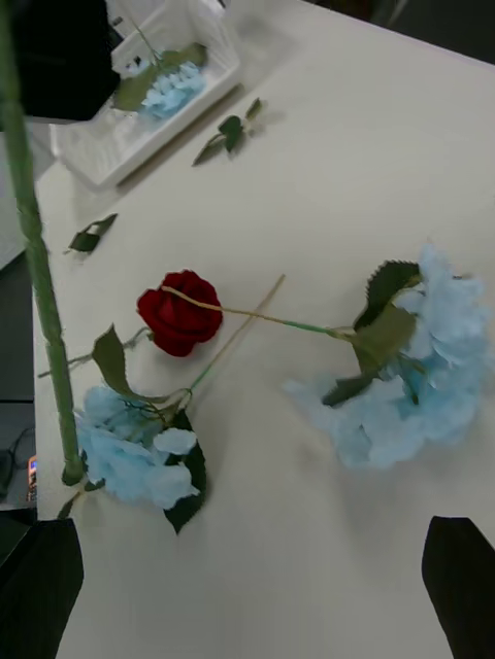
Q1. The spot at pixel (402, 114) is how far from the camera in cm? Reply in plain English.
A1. The camera is separated from the spot at pixel (402, 114) by 48.3 cm.

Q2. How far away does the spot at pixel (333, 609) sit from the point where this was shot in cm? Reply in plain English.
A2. The distance from the camera to the spot at pixel (333, 609) is 28.7 cm.

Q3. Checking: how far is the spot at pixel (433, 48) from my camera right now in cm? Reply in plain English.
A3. The z-distance from the camera to the spot at pixel (433, 48) is 51.2 cm.

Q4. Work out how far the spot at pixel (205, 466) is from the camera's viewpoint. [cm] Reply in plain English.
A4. The estimated depth of the spot at pixel (205, 466) from the camera is 39.5 cm.

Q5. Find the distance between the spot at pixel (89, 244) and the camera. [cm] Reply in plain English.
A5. The depth of the spot at pixel (89, 244) is 71.0 cm.

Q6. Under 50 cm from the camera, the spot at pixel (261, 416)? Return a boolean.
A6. True

